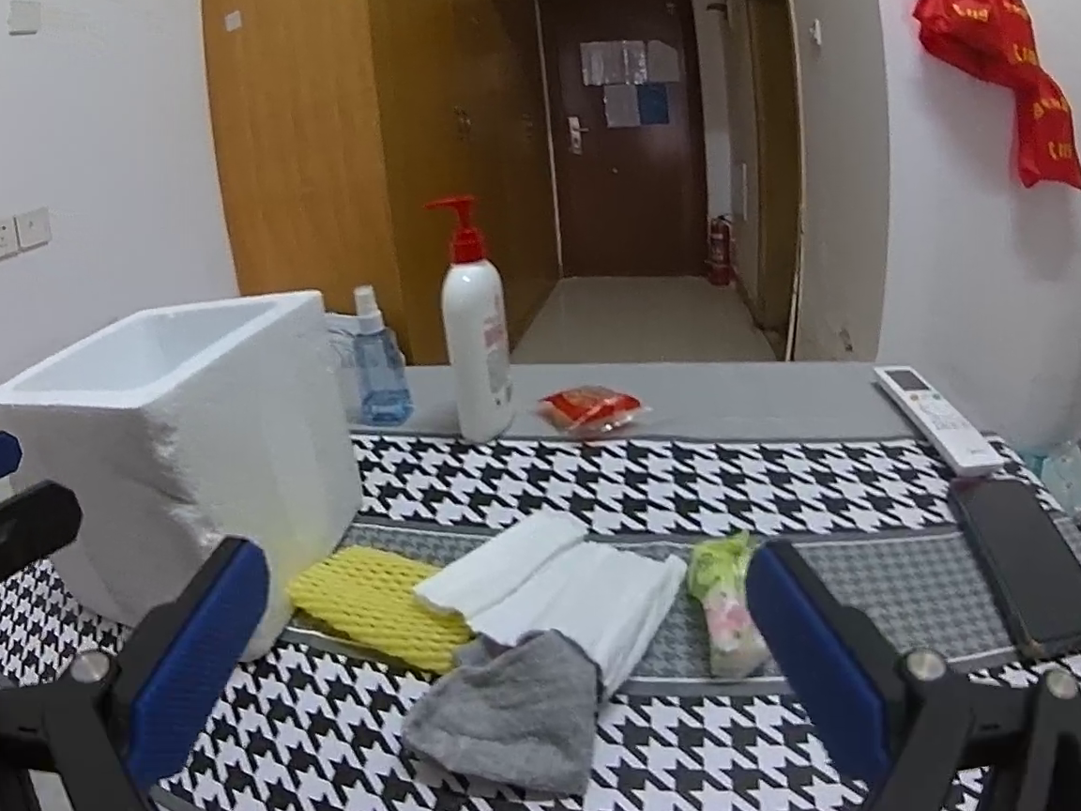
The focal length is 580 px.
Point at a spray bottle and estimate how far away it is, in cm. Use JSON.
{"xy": [476, 328], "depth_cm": 44.6}
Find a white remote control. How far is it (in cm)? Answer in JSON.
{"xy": [961, 443], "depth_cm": 34.7}
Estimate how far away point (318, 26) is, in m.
1.318
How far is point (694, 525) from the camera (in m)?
0.351
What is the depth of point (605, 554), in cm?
32.9
